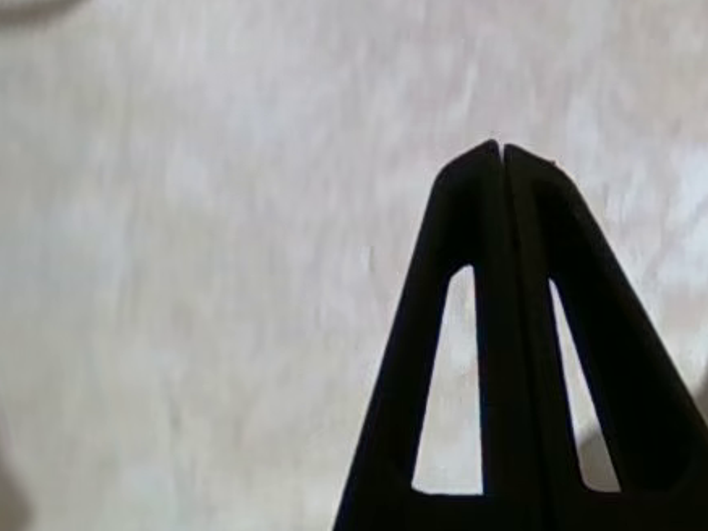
The depth of the spot at pixel column 266, row 25 is 27.9 cm.
Measured from the camera, the spot at pixel column 72, row 42 is 26.1 cm away.
The camera depth at the spot at pixel column 226, row 280 is 31.1 cm.
From the viewpoint of this photo, the spot at pixel column 684, row 75 is 34.3 cm away.
From the viewpoint of this photo, the spot at pixel column 180, row 237 is 29.9 cm away.
